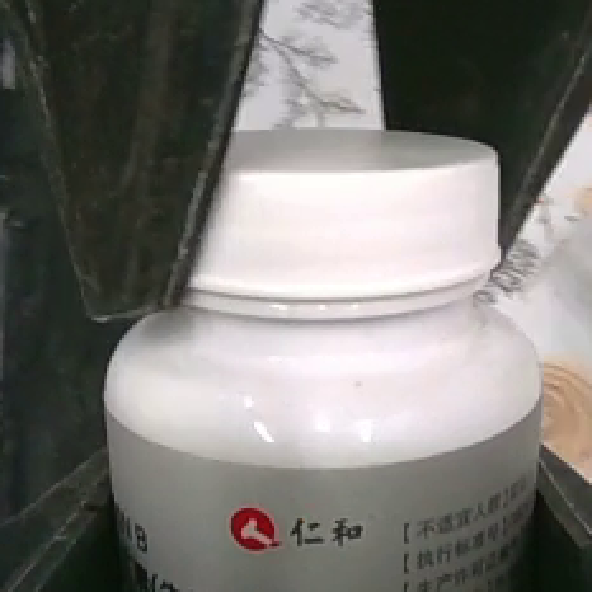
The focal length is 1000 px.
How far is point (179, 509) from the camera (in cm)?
10.1
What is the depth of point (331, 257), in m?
0.095
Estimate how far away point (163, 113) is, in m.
0.085
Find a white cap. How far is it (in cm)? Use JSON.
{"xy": [326, 217], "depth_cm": 9.4}
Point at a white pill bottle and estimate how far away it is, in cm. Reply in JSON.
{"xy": [326, 420], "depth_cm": 9.6}
